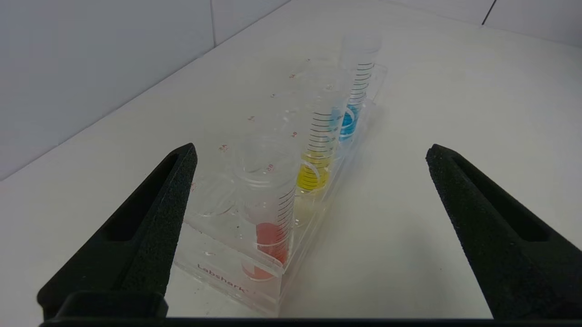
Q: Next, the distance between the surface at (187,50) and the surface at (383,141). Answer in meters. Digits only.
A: 0.293
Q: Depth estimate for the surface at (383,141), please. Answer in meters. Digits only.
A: 0.335
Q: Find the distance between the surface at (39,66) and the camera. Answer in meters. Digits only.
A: 0.251
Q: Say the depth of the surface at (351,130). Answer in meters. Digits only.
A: 0.289
